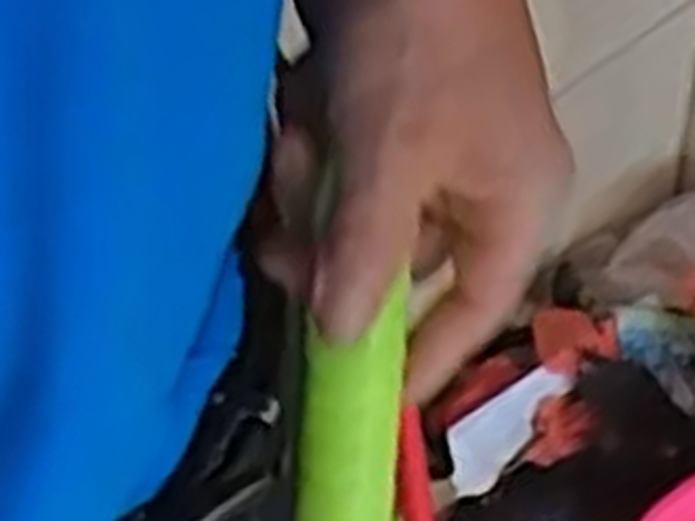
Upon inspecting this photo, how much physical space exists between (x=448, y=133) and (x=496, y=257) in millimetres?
48

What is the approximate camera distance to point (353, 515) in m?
0.453

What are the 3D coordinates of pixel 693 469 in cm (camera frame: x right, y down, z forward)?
(27.2, 16.4, 126.0)

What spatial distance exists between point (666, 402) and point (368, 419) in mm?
922

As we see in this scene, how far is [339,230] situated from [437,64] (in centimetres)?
5.0

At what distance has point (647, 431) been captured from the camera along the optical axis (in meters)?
1.320

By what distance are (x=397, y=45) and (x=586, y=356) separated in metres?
0.953

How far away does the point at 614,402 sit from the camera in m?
1.336

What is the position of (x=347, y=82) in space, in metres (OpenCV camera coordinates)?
(0.000, -0.043, 0.396)

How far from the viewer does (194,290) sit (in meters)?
0.381

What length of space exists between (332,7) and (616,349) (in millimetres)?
976

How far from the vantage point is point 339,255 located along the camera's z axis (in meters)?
0.417

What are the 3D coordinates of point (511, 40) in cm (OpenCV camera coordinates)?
(4.1, -5.5, 40.8)

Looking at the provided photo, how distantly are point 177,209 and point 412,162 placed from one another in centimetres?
6.2

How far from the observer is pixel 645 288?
1.374 meters

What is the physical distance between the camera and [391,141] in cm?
39.6

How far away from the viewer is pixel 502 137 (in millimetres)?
407

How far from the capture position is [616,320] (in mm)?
1350
